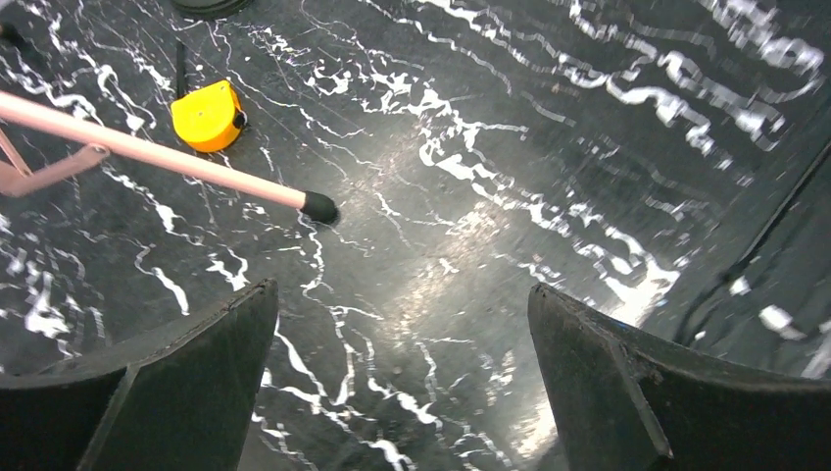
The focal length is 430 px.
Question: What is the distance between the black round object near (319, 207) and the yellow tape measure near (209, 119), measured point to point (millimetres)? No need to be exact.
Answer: 135 mm

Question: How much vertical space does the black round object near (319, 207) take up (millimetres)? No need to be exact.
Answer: It's 25 mm tall.

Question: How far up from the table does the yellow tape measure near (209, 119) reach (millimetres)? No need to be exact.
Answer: It's 20 mm tall.

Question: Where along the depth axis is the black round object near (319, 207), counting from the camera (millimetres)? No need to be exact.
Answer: Estimated at 331 mm.

